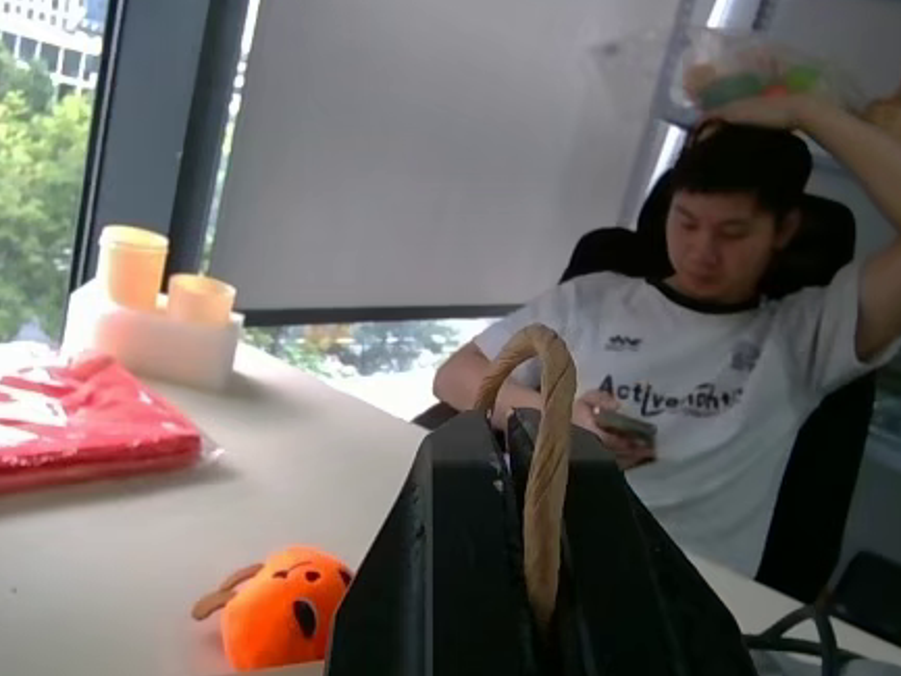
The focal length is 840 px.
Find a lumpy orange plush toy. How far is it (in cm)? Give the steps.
Location: (279, 604)
Edge pixels: (227, 656), (343, 564)
Span in the image = sqrt((343 - 227)^2 + (656 - 564)^2) = 148 px
Physical span: about 7.3 cm
Distance from the camera = focal length * physical span / span in the image = 840 * 7.3 / 148 = 41.4 cm
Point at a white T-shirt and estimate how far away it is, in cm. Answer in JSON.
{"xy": [729, 383], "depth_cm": 103.8}
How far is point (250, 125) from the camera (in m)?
1.042
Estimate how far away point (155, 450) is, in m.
0.572
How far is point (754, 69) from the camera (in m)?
1.433
